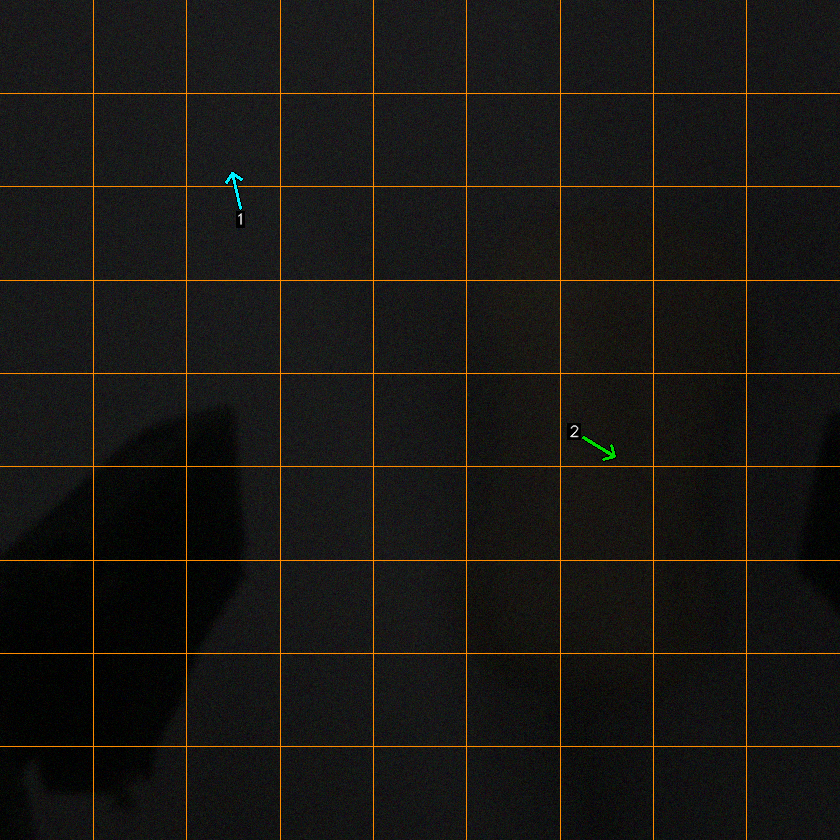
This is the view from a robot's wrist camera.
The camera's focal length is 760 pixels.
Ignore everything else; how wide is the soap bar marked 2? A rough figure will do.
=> About 41 millimetres across.
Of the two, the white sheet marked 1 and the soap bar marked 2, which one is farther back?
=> The farther one is the white sheet.
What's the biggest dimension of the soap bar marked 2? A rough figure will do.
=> 95 millimetres end to end.
